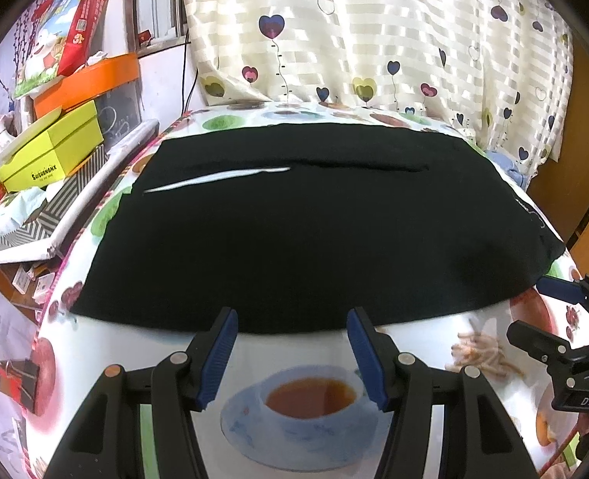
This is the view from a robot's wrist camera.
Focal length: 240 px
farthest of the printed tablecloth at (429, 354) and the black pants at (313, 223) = the black pants
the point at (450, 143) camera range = 0.376 m
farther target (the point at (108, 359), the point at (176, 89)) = the point at (176, 89)
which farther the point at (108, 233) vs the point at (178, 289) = the point at (108, 233)
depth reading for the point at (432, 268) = 0.173 m
